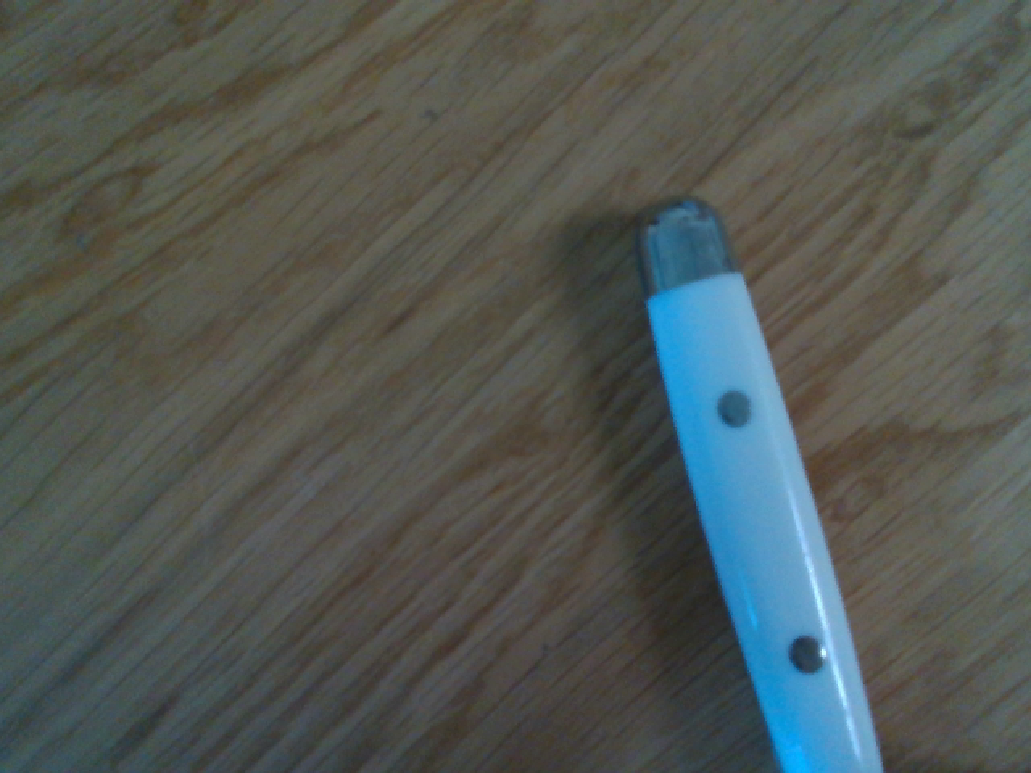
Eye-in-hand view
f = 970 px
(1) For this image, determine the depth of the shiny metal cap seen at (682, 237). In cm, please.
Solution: 13.9
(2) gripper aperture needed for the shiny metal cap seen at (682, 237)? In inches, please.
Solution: 0.5
